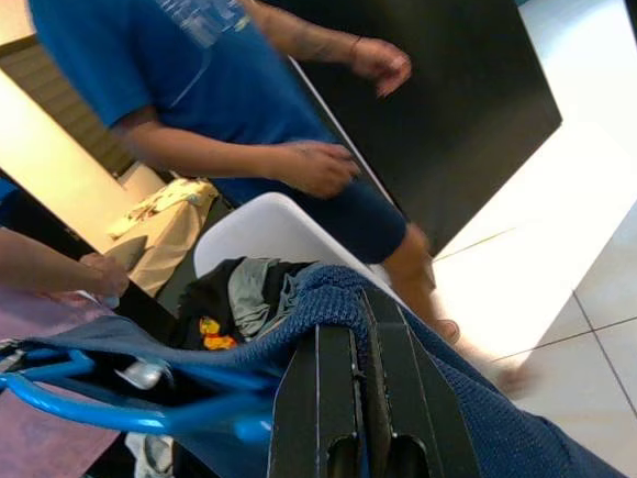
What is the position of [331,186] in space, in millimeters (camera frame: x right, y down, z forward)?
(22, -89, 744)

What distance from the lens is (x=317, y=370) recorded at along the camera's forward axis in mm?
77

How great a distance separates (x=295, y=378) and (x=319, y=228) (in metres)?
0.693

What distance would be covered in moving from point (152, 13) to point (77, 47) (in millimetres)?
120

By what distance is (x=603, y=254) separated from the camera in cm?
108.1

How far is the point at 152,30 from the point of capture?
662 millimetres

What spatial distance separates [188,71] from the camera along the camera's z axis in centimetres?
70.7

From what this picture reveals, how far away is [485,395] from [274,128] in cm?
73.4

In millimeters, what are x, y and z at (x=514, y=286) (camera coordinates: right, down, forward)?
(521, 125, 1169)

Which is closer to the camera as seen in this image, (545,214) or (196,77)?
(196,77)

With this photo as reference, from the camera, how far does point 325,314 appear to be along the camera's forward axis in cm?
9.0

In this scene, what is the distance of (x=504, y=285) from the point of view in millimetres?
1192

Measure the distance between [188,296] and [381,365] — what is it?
66.5 centimetres

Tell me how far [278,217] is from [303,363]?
2.214 feet

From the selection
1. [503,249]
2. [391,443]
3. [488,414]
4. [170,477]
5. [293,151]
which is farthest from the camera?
[503,249]

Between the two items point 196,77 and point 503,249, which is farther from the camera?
point 503,249

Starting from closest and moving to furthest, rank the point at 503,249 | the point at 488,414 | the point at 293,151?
the point at 488,414 < the point at 293,151 < the point at 503,249

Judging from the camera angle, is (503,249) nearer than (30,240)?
No

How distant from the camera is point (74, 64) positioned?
2.141 feet

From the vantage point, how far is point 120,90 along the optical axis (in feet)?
2.191

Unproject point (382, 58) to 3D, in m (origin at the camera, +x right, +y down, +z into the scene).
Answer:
(0.129, -0.361, 0.881)

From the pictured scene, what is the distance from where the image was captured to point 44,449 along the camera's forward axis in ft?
2.197

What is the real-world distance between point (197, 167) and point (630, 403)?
901 mm
